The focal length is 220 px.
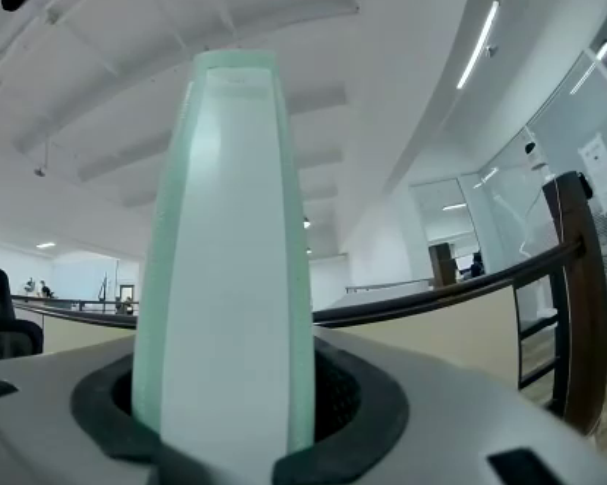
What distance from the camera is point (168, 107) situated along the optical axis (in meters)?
2.325

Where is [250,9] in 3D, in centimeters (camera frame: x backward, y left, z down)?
(-144.5, 35.7, -229.6)

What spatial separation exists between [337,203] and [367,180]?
2.681 meters

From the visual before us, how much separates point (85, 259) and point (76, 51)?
234.32 inches

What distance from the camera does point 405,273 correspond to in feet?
10.091

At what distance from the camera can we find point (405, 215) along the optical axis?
308.9 centimetres

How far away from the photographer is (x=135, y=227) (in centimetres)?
474.2

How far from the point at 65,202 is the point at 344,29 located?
6.050m

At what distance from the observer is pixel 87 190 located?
128.37 inches

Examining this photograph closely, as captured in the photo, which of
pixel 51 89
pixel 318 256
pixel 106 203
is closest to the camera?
pixel 51 89

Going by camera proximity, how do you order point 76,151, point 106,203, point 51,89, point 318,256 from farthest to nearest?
point 318,256, point 106,203, point 76,151, point 51,89

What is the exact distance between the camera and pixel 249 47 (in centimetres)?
175.7

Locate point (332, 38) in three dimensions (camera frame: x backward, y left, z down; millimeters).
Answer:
(-2012, -496, -2329)

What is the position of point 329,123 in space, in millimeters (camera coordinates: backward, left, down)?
(-3452, -517, -1966)

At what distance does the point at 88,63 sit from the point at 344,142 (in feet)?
13.671

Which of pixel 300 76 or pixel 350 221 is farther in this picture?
pixel 350 221

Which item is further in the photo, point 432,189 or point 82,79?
point 432,189

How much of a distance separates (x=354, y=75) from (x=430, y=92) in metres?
1.568

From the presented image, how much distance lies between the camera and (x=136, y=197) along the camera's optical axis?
417.4 centimetres

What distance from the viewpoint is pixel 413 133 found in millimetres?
1726

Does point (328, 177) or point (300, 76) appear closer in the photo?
point (300, 76)

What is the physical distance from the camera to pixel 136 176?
11.573 feet

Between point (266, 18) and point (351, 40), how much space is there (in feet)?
3.488
